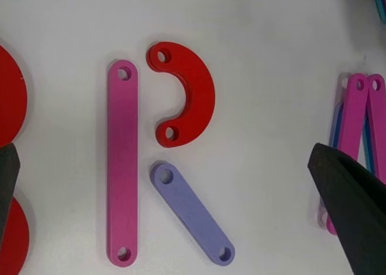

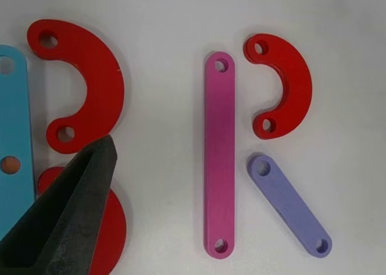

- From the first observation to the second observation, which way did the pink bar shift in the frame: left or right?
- Right
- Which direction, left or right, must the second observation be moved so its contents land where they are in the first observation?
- Left
